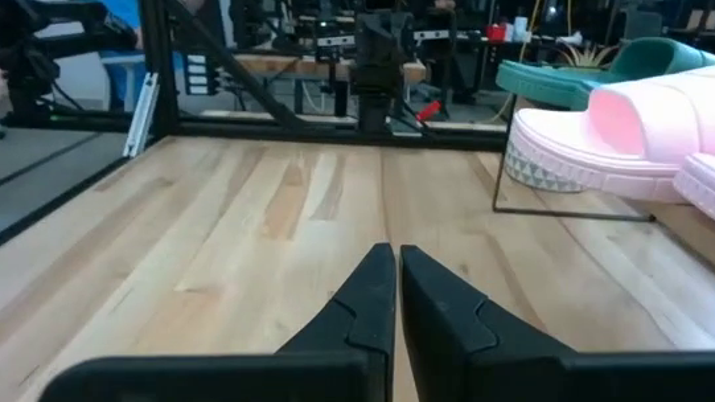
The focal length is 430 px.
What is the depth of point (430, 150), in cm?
74.5
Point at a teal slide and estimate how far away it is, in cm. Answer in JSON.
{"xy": [557, 86], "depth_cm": 39.7}
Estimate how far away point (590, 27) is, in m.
4.27
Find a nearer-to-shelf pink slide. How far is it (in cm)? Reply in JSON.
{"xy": [713, 110], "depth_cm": 19.5}
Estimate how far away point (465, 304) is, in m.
0.07
